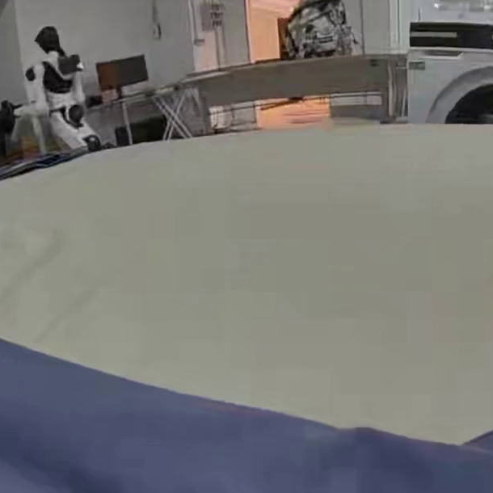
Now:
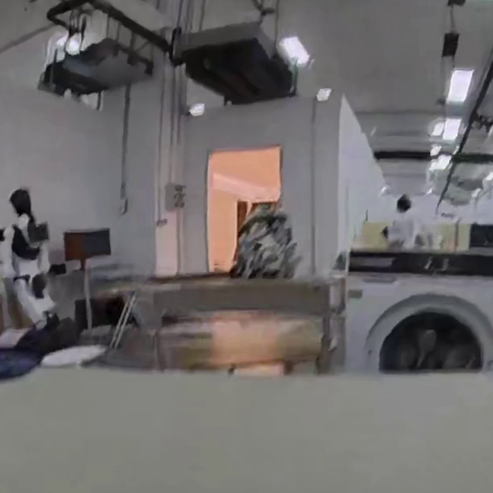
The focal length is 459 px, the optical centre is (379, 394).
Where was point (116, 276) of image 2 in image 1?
[156, 94]
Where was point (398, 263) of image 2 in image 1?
[463, 37]
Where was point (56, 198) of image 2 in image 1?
[83, 36]
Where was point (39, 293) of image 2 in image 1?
[76, 122]
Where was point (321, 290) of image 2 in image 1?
[379, 65]
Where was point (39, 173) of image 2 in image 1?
[62, 15]
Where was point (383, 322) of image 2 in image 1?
[447, 94]
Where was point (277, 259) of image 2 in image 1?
[332, 39]
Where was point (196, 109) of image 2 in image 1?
out of view
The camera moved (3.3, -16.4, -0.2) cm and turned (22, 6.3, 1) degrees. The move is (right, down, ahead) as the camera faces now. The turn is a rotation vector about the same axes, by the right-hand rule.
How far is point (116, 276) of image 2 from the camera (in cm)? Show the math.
Match in image 1: (156, 94)
Lens distortion: too large to triangulate
Estimated depth ≈ 525.8 cm
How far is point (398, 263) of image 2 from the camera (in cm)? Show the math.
Match in image 1: (463, 37)
Lens distortion: too large to triangulate
Estimated depth ≈ 144.1 cm
